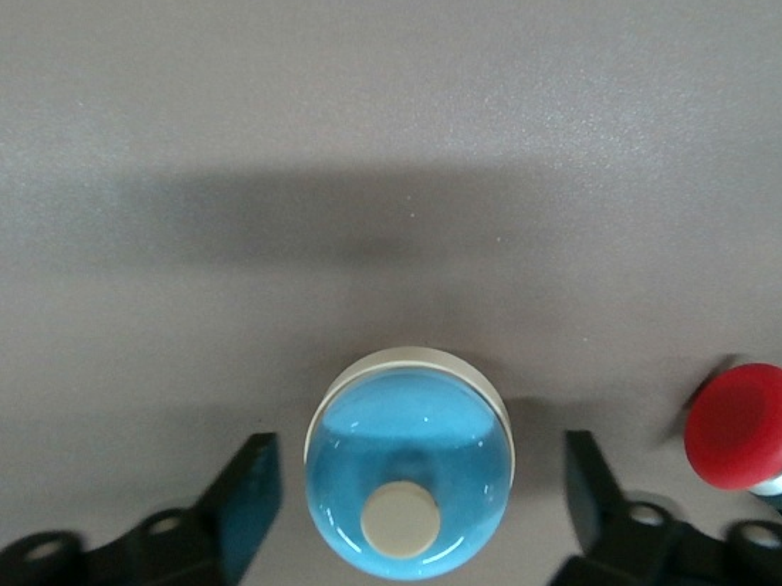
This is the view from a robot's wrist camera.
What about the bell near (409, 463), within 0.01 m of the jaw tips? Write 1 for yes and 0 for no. 0
